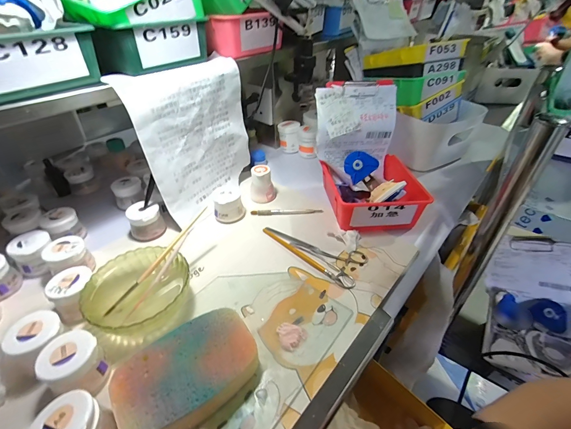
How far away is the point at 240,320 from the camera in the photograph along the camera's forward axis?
33.2 centimetres

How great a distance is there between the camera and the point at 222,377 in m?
0.28

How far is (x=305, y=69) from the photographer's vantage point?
0.63 meters

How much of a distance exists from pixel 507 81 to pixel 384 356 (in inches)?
39.70

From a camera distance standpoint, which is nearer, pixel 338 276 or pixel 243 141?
pixel 338 276

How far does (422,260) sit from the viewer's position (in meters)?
0.47

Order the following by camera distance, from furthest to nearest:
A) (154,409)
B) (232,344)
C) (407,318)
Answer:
1. (407,318)
2. (232,344)
3. (154,409)

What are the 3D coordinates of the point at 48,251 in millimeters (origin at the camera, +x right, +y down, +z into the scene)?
(-328, 51, 406)

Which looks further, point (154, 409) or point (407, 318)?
point (407, 318)

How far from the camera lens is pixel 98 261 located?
0.49 metres

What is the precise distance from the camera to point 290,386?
0.31 meters

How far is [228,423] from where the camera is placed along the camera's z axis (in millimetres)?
284

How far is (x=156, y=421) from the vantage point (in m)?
0.25

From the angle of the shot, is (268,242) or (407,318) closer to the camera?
(268,242)

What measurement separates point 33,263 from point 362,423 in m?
0.54

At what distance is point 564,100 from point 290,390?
2.399 ft

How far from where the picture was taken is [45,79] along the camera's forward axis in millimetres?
345

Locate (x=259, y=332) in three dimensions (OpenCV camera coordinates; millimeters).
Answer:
(-32, 144, 358)

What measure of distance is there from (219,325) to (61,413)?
14.7cm

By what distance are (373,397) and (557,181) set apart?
1.491 ft

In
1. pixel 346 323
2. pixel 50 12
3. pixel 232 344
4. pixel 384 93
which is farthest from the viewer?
pixel 384 93

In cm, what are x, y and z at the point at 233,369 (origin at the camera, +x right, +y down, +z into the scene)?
(-5.1, 15.3, 29.0)

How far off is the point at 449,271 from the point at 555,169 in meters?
0.25
